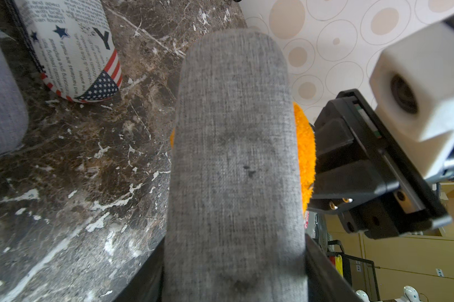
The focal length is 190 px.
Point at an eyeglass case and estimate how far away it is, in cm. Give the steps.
Pixel: (233, 158)
Edge pixels: (171, 166), (298, 166)
Apparent span = 298 − 171 = 127 px
Physical span ≈ 5.6 cm
Depth = focal length × physical span ÷ apparent span = 190 × 5.6 ÷ 127 = 8.4 cm
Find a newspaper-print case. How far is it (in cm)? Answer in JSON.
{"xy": [71, 37], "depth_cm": 14.3}
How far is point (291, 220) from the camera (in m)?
0.07
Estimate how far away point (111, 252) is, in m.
0.17
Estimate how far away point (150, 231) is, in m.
0.21
